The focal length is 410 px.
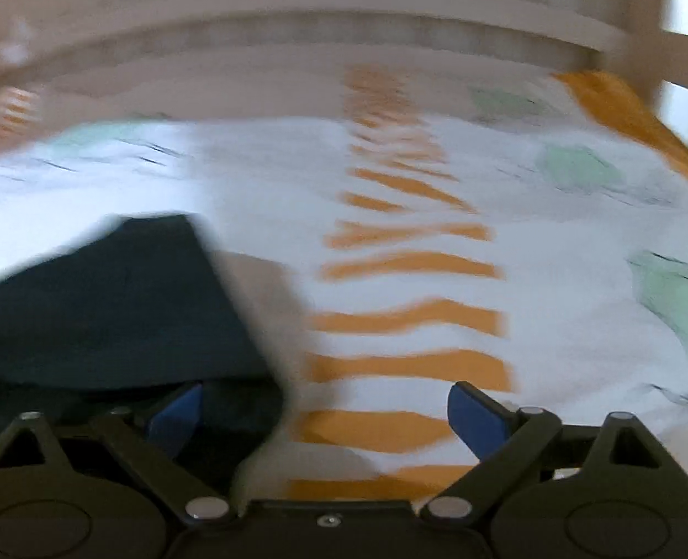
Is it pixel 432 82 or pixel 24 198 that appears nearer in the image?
pixel 24 198

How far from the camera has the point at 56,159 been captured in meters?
0.423

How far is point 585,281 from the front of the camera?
222 mm

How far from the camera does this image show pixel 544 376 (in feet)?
0.552

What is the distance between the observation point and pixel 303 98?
56.3cm

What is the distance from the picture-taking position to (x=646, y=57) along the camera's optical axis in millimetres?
581

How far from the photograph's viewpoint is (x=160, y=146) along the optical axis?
40.8 cm

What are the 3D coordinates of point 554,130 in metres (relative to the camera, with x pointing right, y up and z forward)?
(0.288, 0.206, 0.484)

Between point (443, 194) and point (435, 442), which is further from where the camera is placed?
point (443, 194)

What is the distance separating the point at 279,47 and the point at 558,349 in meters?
0.784

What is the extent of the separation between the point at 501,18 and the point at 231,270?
774 mm

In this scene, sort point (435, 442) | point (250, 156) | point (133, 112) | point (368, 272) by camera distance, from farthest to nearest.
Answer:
point (133, 112), point (250, 156), point (368, 272), point (435, 442)

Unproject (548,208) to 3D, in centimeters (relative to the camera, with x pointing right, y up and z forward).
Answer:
(16.4, 5.8, 29.8)

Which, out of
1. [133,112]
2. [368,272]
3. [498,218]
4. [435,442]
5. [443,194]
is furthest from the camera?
[133,112]

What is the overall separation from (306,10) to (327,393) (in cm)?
78.8

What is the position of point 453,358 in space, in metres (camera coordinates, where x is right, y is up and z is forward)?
(0.050, -0.035, 0.179)

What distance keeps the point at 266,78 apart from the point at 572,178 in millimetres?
510

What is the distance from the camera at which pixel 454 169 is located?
1.217 ft

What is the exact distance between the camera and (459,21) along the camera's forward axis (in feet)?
2.267

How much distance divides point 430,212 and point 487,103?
0.401 m

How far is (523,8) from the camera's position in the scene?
640 mm

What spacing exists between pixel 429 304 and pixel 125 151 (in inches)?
15.31

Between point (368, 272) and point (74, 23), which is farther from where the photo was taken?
point (74, 23)
